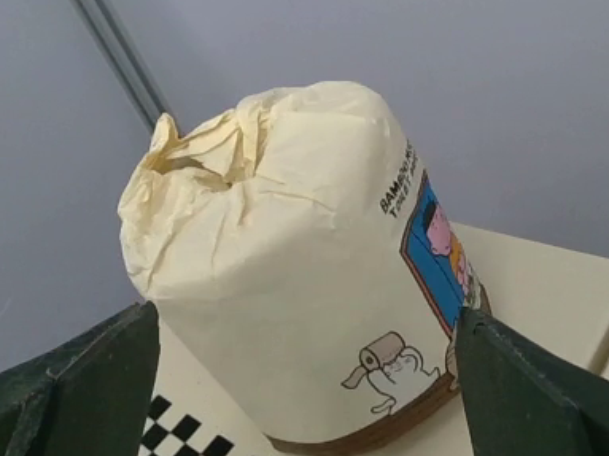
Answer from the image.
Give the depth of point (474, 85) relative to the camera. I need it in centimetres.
53.6 cm.
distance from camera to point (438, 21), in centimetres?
51.4 cm.
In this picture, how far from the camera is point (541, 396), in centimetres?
9.1 cm.
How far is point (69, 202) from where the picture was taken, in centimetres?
72.6 cm.
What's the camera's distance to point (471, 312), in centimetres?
13.6 cm.
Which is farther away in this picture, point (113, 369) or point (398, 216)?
Point (398, 216).
